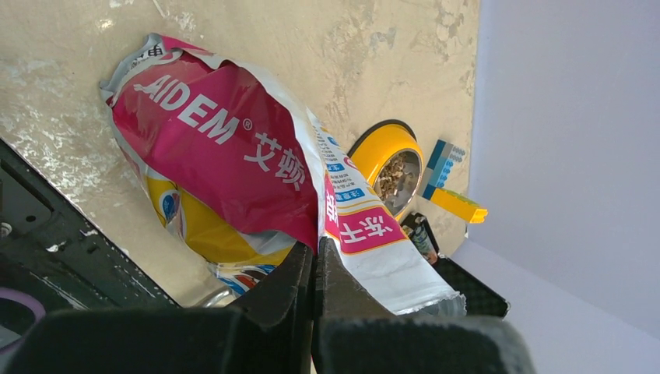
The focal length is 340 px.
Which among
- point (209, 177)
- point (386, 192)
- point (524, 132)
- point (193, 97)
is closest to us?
point (209, 177)

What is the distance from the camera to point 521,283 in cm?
98.5

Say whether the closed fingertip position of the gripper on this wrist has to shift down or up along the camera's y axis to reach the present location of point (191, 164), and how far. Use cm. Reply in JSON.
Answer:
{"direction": "up", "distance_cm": 3.9}

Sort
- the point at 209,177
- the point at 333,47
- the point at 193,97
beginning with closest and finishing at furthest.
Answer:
the point at 209,177, the point at 193,97, the point at 333,47

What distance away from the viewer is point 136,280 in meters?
0.384

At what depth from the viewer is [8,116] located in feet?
0.855

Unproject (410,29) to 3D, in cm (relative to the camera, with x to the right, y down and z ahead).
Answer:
(11.9, -25.2, 52.5)

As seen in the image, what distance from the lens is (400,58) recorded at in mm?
537

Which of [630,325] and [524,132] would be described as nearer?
[524,132]

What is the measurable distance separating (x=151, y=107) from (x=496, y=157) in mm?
805

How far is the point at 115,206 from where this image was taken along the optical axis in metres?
0.339

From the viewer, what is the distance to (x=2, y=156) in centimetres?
26.4

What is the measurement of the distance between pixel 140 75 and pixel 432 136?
56.3cm

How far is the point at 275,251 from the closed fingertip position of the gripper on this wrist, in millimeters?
31

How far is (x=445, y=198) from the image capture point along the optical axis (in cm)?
69.8

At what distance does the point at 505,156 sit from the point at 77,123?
2.731 ft

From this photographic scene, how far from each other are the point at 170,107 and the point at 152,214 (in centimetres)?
19.4

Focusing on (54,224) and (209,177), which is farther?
(54,224)

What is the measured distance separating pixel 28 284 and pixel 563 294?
44.92 inches

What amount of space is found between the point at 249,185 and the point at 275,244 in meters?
0.036

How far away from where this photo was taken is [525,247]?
0.950 meters

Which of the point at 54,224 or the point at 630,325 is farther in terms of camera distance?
the point at 630,325

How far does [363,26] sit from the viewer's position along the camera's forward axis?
460mm

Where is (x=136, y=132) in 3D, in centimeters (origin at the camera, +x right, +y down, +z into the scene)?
(-14.4, -4.2, 24.0)

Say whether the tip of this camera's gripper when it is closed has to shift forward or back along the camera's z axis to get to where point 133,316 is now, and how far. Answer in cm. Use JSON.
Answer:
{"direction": "back", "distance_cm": 11.5}

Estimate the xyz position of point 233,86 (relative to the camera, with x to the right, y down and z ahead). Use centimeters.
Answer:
(-6.5, -6.6, 21.3)

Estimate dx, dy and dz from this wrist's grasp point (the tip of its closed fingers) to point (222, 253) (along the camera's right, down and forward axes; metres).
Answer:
(-0.058, 0.013, 0.045)
